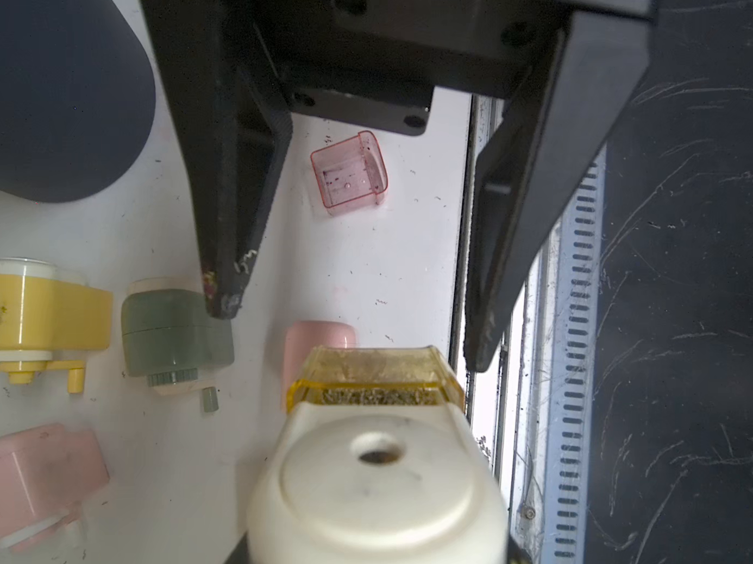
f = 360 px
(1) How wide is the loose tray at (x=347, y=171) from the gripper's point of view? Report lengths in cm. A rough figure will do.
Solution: 7
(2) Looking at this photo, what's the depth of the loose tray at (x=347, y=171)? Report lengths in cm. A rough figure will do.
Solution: 35
